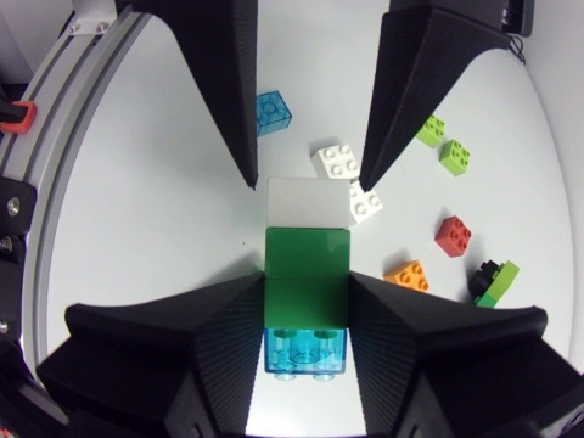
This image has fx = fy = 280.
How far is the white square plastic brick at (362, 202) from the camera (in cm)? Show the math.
Real size ≈ 3.3 cm
Endpoints: (350, 183), (371, 217)
Apparent size = √((371 − 350)² + (217 − 183)²) = 40 px
Distance = focal length × real size / apparent size = 280 × 3.3 / 40 = 23.1 cm
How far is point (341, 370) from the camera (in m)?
0.09
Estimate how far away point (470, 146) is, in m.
0.34
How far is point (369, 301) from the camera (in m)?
0.07
